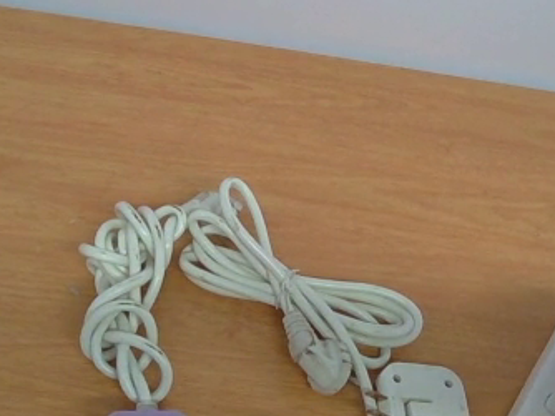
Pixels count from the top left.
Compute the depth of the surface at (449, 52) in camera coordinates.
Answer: 663 millimetres
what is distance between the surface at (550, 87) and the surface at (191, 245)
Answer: 440 millimetres
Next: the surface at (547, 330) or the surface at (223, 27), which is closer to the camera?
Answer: the surface at (547, 330)
